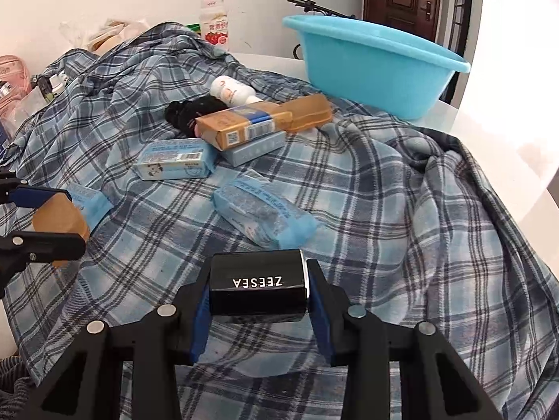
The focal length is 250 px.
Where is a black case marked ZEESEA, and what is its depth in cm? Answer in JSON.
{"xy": [257, 286], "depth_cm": 9.3}
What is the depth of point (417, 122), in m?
0.30
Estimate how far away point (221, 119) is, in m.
0.22
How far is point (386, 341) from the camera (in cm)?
5.9
